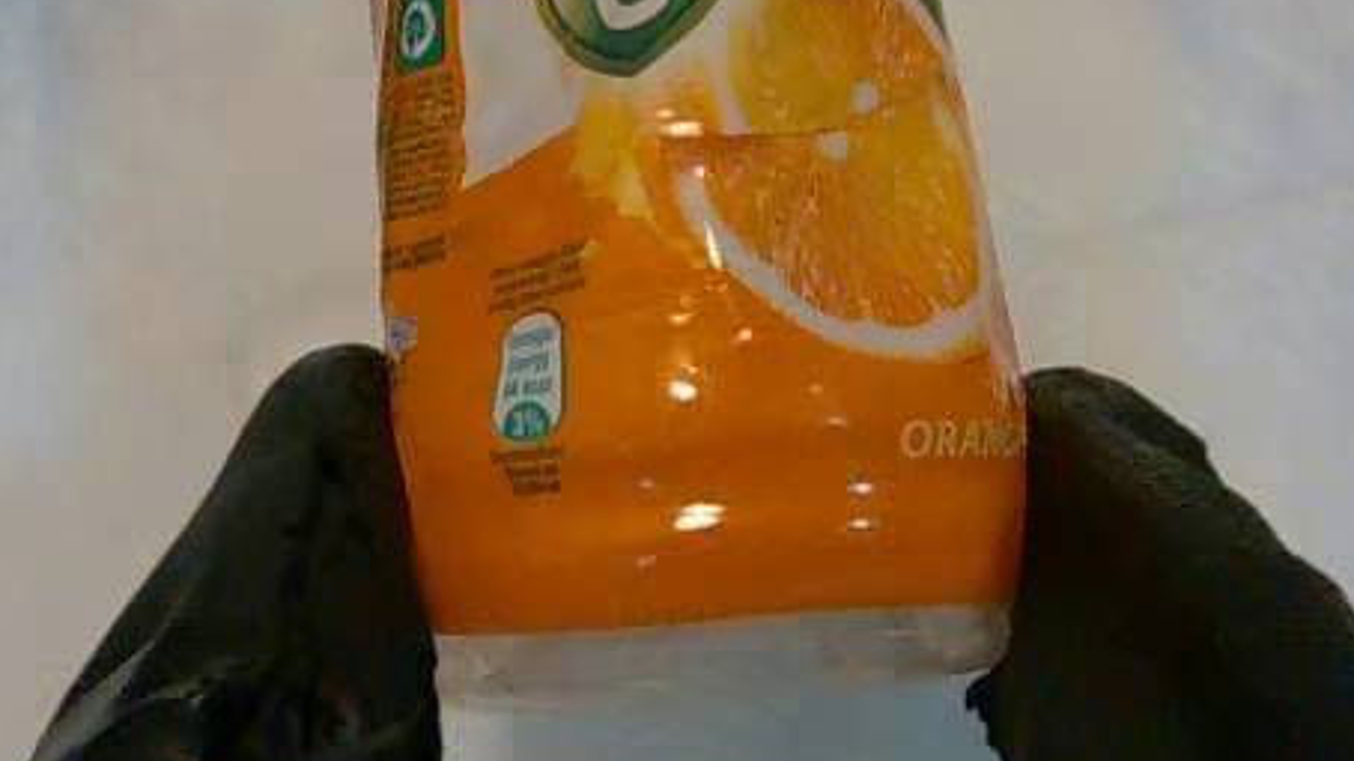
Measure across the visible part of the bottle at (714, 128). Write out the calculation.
True span ≈ 4.4 cm
Endpoints: (380, 160), (965, 105)
Span in the image = √((965 − 380)² + (160 − 105)²) = 588 px
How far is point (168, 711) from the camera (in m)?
0.062
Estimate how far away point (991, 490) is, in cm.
7.9
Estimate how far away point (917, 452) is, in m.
0.077
